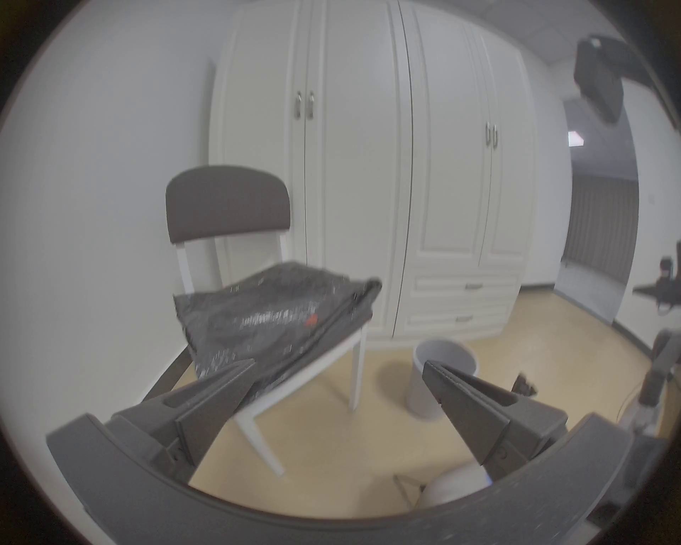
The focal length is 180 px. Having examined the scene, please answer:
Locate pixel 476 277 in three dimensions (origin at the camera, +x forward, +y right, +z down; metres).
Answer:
(0.774, 0.671, 0.019)

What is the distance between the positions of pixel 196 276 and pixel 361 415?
0.879m

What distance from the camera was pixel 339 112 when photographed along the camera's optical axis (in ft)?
1.750

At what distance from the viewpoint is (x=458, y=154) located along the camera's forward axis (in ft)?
1.924

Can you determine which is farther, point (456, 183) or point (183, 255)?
point (456, 183)

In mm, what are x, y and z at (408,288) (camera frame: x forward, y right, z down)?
(780, 302, 67)

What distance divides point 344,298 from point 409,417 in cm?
55.7

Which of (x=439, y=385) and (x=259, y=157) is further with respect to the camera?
(x=259, y=157)

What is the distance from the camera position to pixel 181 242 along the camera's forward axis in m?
0.393

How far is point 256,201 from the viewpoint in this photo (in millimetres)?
523

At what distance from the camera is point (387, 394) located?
2.113ft

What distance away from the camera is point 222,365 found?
0.210 m

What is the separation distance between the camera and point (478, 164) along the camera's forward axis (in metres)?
0.597

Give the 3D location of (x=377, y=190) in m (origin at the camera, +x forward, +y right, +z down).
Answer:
(0.639, 0.138, -0.307)

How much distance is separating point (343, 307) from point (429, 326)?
27.96 inches

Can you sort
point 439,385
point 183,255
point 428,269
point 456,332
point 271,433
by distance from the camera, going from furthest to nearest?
point 456,332 > point 428,269 > point 271,433 > point 183,255 > point 439,385

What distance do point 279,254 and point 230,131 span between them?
533mm

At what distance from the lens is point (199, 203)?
0.396m

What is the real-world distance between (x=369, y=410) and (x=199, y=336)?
24.58 inches

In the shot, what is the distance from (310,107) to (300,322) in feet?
2.350

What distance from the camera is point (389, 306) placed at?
31.71 inches

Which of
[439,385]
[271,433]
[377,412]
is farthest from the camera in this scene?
[377,412]
